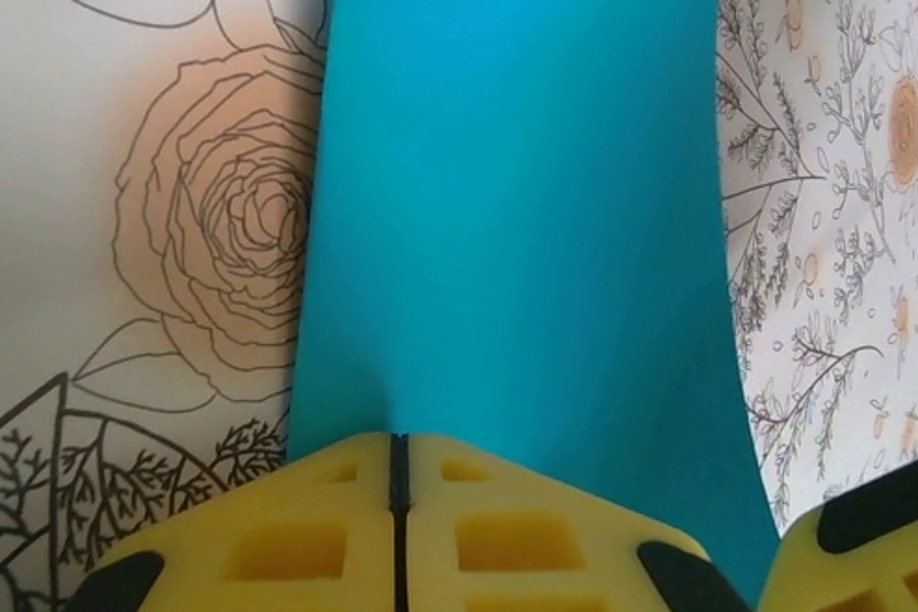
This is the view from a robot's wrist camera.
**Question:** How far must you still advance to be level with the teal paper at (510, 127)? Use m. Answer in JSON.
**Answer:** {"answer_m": 0.04}

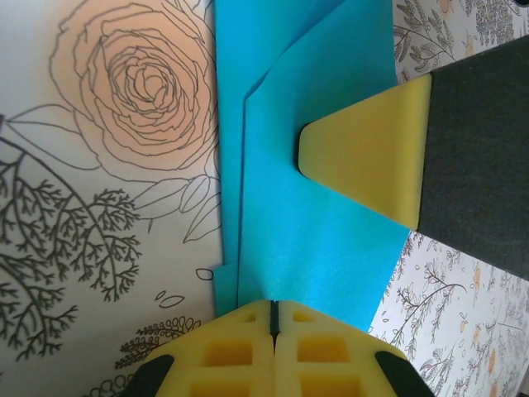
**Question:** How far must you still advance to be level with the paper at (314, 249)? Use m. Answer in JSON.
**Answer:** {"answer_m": 0.02}

